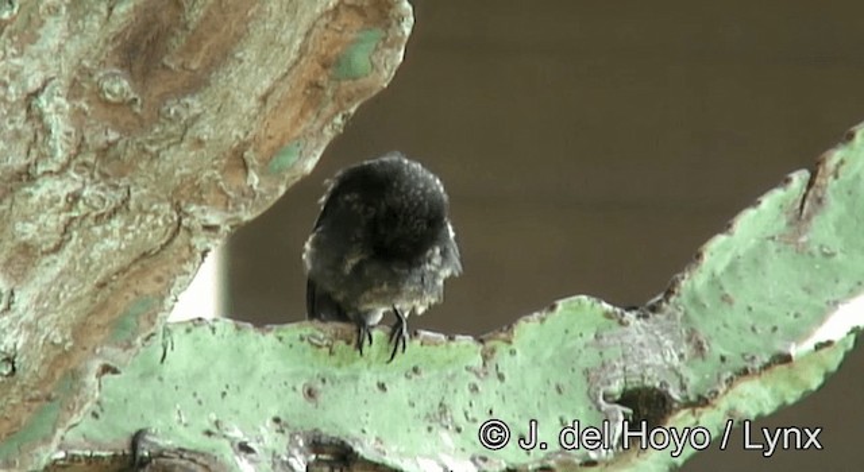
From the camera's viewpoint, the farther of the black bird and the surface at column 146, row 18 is the black bird.
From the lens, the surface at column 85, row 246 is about 798 mm away.
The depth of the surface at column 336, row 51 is 819 mm.
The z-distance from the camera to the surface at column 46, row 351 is 809 mm.
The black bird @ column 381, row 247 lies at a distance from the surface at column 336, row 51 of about 408 mm.
